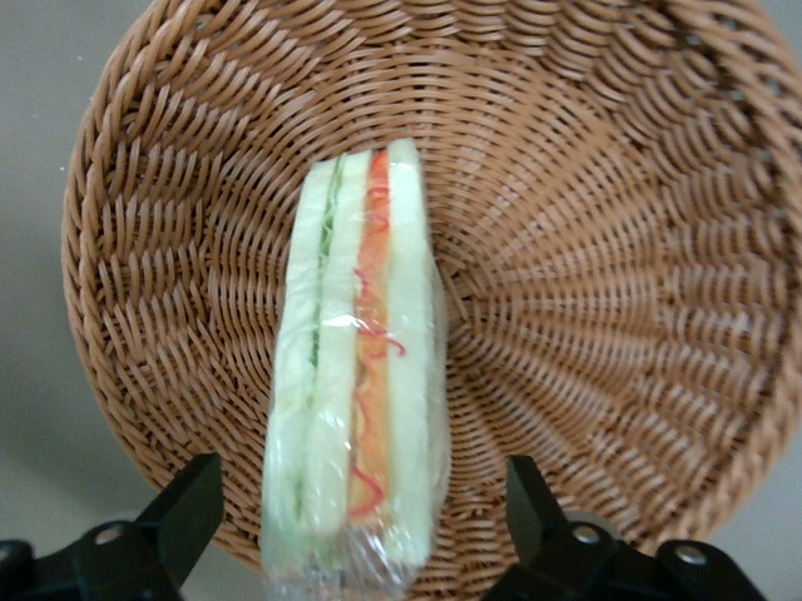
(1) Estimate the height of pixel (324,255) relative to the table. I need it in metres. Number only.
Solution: 0.066
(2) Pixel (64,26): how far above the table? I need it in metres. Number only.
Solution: 0.000
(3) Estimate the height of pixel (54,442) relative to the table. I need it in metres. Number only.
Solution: 0.000
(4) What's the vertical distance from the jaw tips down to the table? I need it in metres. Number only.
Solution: 0.091
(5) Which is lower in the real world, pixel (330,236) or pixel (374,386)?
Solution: pixel (330,236)
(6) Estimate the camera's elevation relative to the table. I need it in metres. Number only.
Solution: 0.230
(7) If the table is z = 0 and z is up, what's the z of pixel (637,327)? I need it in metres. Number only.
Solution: 0.015
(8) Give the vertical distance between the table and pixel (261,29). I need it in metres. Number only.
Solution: 0.036
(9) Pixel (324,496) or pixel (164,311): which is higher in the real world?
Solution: pixel (324,496)
